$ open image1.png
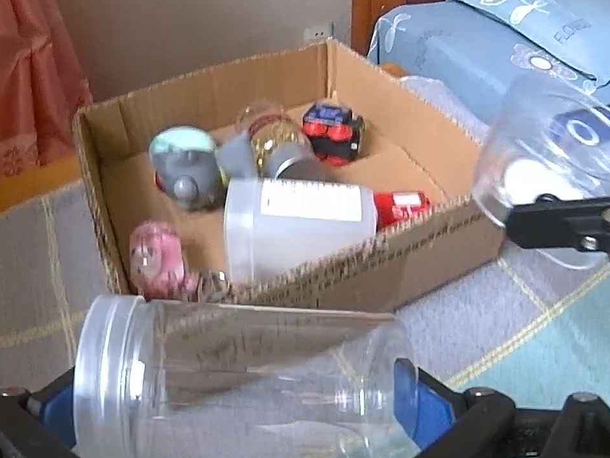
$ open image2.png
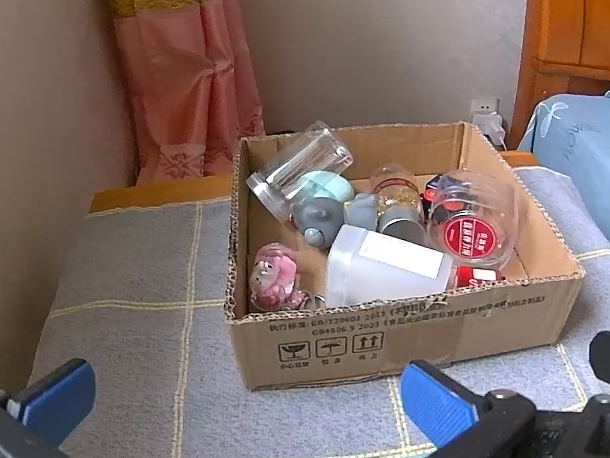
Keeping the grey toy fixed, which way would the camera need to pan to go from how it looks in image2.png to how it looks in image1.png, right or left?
right
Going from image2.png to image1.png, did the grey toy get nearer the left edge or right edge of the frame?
left edge
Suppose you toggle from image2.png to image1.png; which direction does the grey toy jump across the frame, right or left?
left
